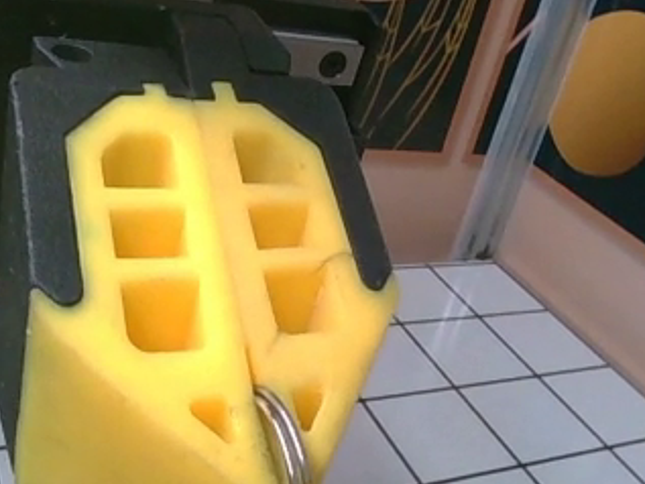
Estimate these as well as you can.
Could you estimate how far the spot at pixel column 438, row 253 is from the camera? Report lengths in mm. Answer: Roughly 1041 mm.
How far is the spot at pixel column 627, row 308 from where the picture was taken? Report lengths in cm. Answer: Roughly 86.5 cm.
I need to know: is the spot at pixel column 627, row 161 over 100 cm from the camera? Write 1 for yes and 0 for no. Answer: 0
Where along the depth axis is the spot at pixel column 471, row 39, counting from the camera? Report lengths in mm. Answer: That's 895 mm.
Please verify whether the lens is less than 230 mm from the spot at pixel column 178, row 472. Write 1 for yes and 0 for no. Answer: 1
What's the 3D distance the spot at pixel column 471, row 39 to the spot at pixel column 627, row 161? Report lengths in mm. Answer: That's roughly 213 mm.
